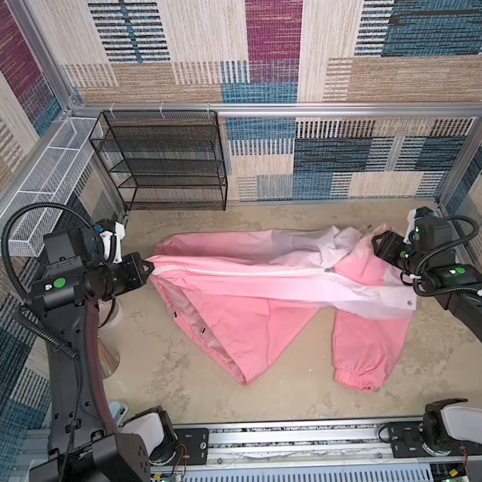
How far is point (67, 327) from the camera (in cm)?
44.3
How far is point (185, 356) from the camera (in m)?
0.883
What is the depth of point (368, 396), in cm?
81.0
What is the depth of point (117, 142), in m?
1.013
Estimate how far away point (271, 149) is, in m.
1.100
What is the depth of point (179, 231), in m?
1.167
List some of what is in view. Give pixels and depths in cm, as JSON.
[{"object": "black wire shelf rack", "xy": [158, 160], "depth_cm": 111.9}]
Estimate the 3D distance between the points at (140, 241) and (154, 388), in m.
0.494
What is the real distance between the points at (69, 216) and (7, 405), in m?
0.478
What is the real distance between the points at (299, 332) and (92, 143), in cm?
74.2
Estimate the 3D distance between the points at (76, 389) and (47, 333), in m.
0.088
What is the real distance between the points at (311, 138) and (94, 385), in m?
0.886
